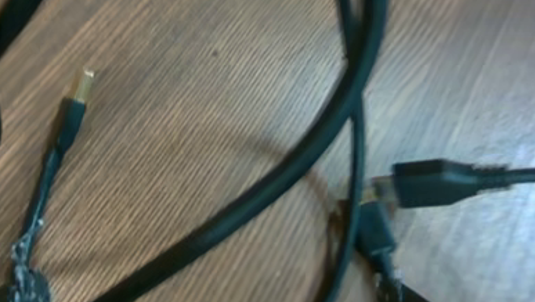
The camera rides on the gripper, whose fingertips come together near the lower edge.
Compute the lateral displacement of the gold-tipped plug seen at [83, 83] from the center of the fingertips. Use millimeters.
58 to the left
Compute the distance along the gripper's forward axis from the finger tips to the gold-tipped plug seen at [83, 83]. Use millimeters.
116
